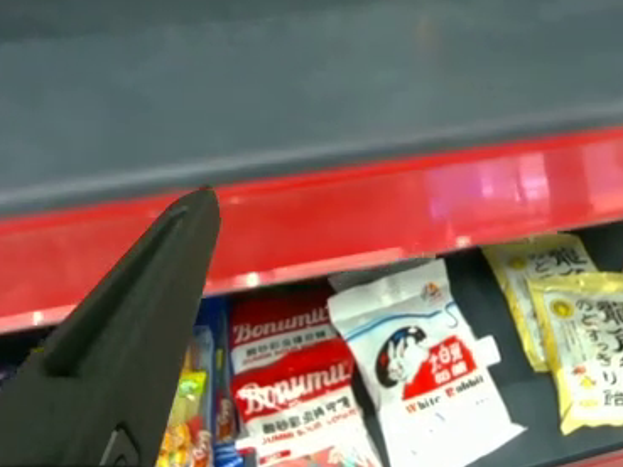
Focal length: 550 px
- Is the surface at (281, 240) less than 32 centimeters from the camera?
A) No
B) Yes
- B
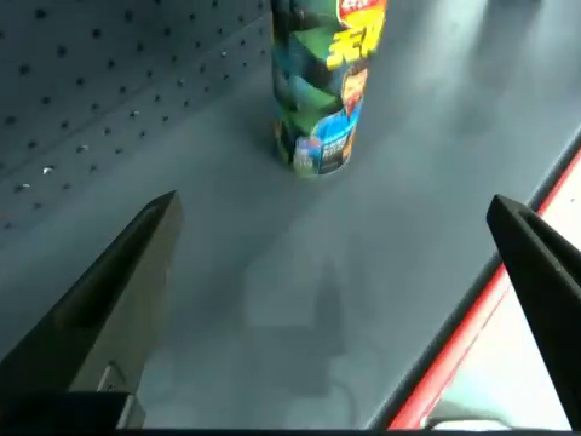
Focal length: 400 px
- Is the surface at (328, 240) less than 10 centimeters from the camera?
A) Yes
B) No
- B
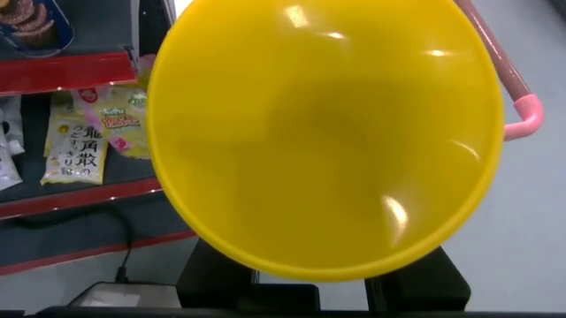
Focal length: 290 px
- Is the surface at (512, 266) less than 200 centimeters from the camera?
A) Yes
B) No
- A
